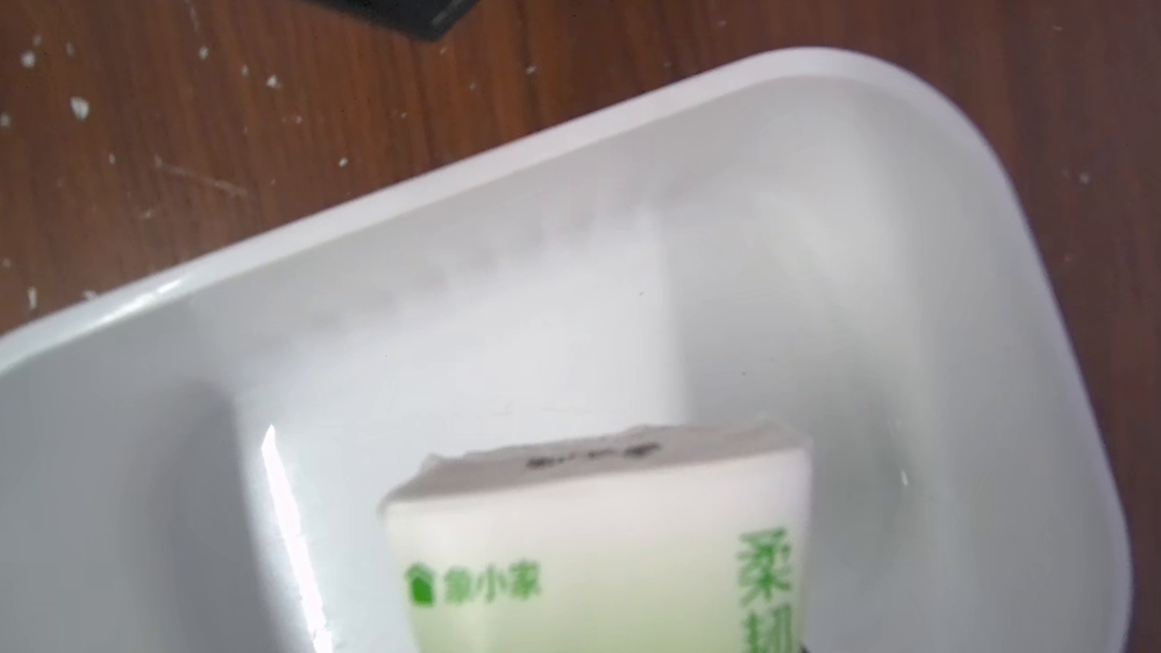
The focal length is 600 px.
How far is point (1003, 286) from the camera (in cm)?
15.6
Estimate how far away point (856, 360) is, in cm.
19.5
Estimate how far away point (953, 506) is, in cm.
18.7
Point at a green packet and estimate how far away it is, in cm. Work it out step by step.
Location: (602, 565)
Opposite edges: (417, 640), (799, 640)
Size in the image = 799 − 417 = 382 px
Physical size ≈ 4.3 cm
Distance = focal length × physical size / size in the image = 600 × 4.3 / 382 = 6.8 cm
